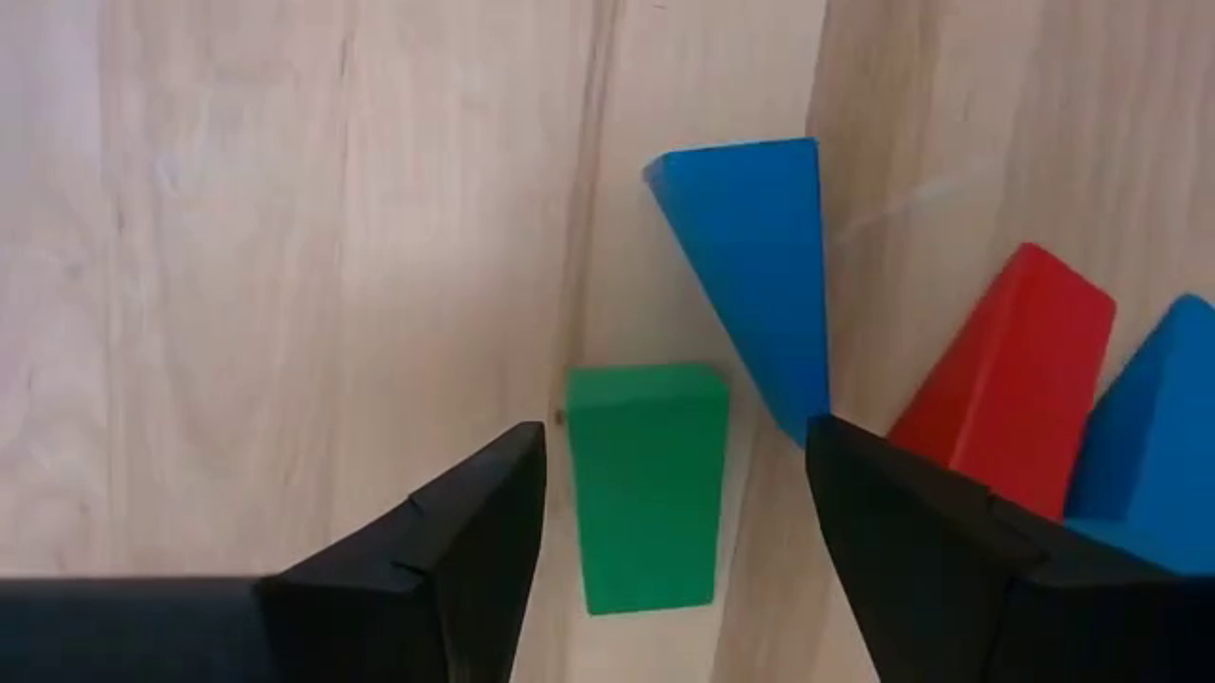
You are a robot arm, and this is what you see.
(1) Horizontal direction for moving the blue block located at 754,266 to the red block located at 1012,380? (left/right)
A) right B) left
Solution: A) right
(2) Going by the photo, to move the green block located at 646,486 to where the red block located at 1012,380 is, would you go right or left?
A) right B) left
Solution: A) right
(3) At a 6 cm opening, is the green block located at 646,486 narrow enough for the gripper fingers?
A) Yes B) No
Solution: A) Yes
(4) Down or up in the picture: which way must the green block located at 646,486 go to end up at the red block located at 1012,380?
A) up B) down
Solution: A) up
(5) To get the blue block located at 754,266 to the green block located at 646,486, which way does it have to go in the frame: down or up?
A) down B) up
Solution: A) down
